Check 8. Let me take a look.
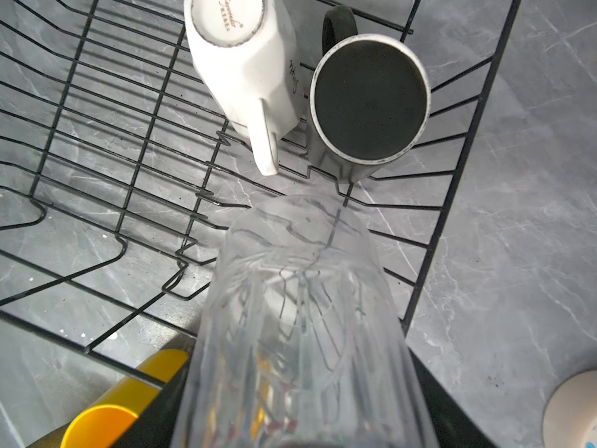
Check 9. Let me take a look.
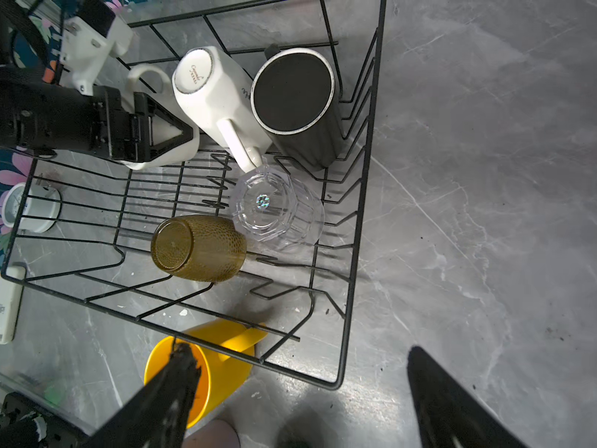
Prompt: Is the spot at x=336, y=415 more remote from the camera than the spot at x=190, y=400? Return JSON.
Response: {"value": true}

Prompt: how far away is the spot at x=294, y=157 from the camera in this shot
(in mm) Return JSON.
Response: {"value_mm": 276}

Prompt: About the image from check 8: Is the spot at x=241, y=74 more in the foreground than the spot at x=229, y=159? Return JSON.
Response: {"value": true}

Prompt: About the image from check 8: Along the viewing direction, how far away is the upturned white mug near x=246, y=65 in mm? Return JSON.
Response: {"value_mm": 154}

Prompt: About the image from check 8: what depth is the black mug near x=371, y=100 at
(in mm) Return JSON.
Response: {"value_mm": 160}

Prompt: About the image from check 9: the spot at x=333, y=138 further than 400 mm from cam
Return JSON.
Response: {"value": false}

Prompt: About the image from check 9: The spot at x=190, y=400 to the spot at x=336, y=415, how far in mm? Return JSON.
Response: {"value_mm": 265}

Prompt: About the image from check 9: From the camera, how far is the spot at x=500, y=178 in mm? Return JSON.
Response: {"value_mm": 269}

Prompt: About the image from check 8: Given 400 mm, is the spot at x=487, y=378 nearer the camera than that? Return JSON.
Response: {"value": true}

